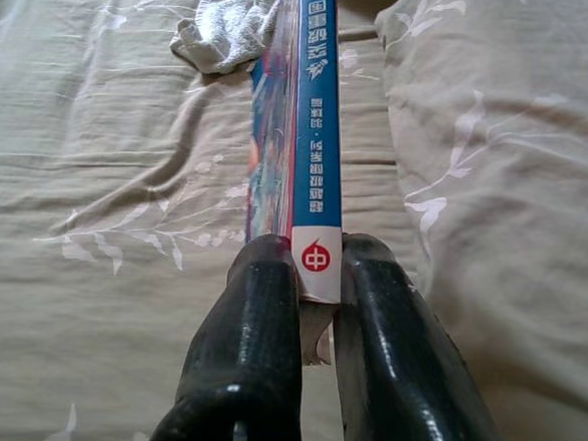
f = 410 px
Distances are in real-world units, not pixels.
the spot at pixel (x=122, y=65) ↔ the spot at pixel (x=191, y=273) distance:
330 mm
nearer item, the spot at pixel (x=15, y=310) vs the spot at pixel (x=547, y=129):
the spot at pixel (x=547, y=129)
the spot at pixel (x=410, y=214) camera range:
357 mm
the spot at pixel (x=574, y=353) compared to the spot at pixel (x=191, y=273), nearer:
the spot at pixel (x=574, y=353)
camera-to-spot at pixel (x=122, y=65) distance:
528 mm
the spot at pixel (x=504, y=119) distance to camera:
309 mm
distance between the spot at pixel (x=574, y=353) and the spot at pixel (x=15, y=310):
421 mm
